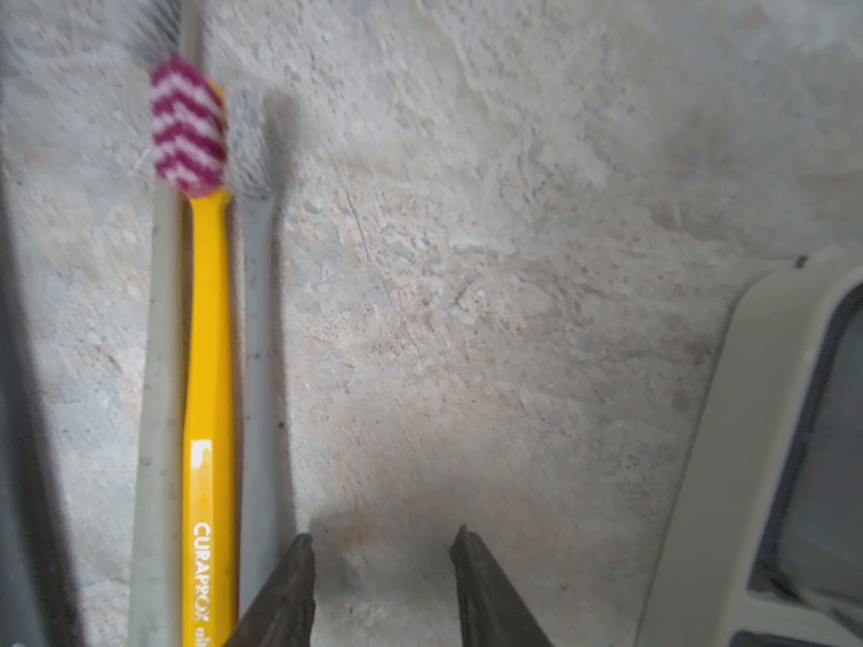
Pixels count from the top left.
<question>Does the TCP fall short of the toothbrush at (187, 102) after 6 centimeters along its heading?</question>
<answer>nope</answer>
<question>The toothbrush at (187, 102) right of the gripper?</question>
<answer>nope</answer>
